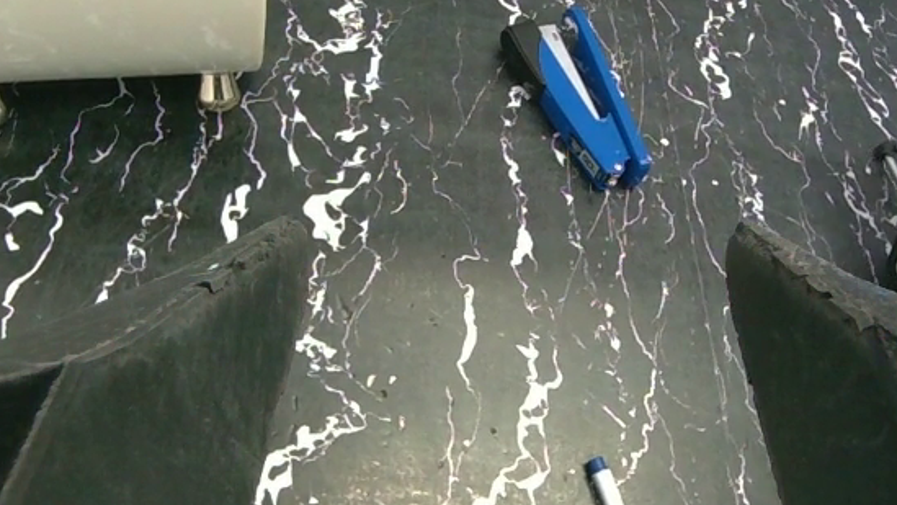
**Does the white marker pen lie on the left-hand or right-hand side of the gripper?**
right

